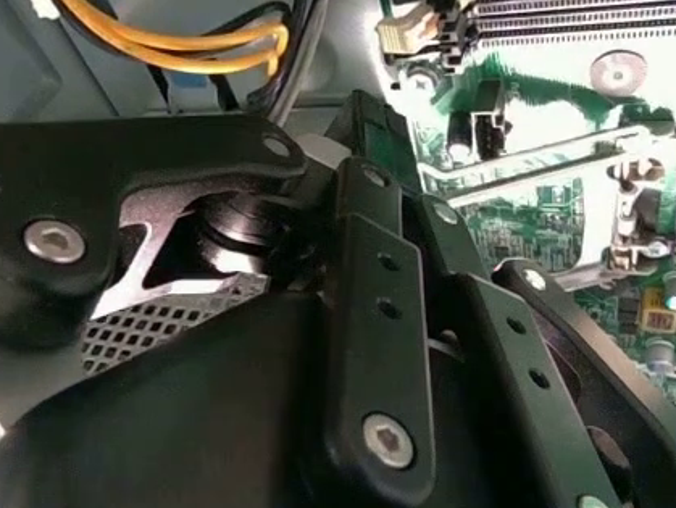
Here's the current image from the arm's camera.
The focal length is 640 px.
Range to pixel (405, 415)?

7cm

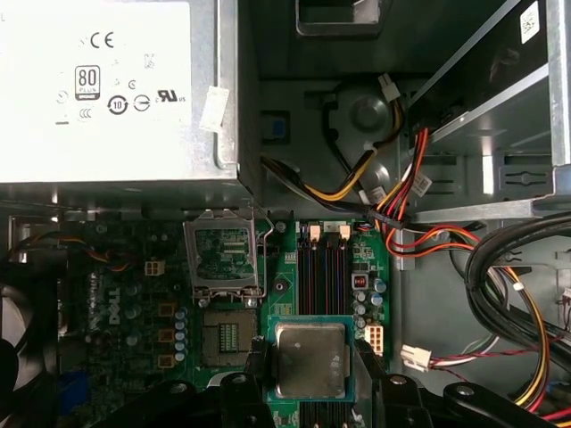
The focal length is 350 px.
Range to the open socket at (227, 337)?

25cm

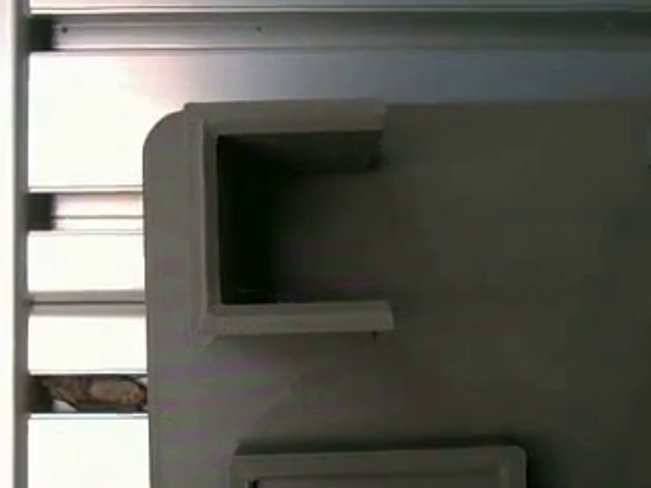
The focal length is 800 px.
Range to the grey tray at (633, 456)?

16cm

